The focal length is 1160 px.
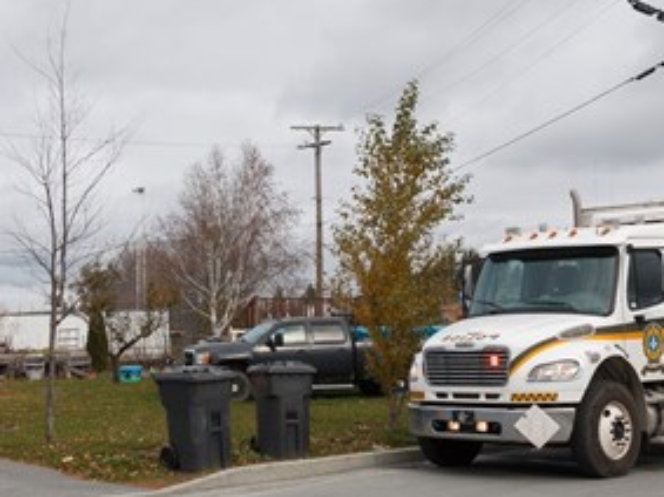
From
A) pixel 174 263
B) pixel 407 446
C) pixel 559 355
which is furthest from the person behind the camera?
pixel 174 263

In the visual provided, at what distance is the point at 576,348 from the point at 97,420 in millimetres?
9282

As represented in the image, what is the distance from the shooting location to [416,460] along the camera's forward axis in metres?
14.9

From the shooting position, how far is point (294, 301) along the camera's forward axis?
44.1 metres

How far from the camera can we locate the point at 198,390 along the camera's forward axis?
42.9ft

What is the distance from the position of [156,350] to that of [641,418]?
34.6 m

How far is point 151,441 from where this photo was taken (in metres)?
15.6

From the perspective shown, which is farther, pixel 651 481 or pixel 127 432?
pixel 127 432

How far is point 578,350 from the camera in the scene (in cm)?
1278

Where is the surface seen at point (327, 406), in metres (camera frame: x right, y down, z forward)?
(-0.09, 2.95, 21.63)

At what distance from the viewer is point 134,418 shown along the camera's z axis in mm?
19442

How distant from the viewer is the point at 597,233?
554 inches

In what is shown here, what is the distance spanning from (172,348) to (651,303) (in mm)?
30010

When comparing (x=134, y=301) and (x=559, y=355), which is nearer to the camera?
(x=559, y=355)

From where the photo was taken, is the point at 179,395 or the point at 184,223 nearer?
the point at 179,395

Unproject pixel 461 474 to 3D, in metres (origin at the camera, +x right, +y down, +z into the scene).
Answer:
(1.49, 2.62, 13.46)

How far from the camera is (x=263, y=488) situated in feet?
40.9

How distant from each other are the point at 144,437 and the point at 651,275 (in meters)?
7.24

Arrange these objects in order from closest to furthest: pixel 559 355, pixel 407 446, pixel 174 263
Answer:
pixel 559 355 → pixel 407 446 → pixel 174 263

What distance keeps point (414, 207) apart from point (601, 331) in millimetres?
4141

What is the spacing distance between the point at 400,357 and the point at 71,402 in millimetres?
9325

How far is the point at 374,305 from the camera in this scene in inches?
649

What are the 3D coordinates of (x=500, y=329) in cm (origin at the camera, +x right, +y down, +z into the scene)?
(191, 92, 1323)
